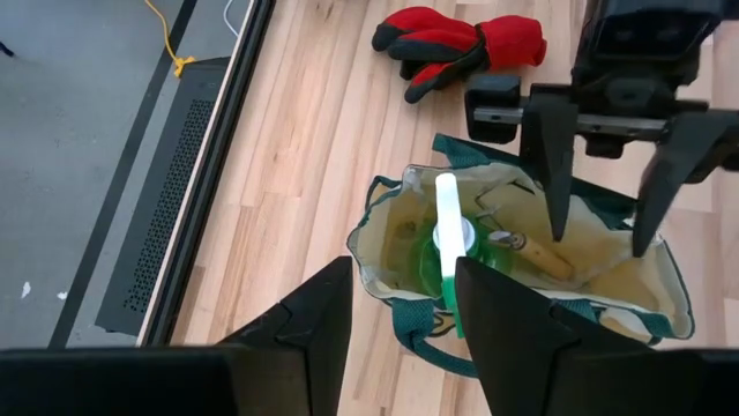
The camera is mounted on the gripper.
> Taking depth into account, what's the distance between the spot at pixel column 86, row 292 and the spot at pixel column 711, row 203 in centimetres?
173.7 centimeters
> Taking depth into account, what's the distance between the spot at pixel column 314, row 258 and the spot at pixel column 649, row 281 in centimetres?
29.2 centimeters
> Taking depth into account, what's the distance between the spot at pixel column 353, row 316 and the spot at pixel column 319, row 53 in centimetres?
32.7 centimeters
> The spot at pixel column 353, row 316 or the spot at pixel column 538, row 322, farther from camera?
The spot at pixel column 353, row 316
> Where along the depth axis is the spot at pixel column 649, row 281, counting from the camera in centimetres?
22.6 centimeters
> Tell me the distance from the camera to the spot at pixel column 711, row 203. Report lengths in centimetres.
35.2 centimeters
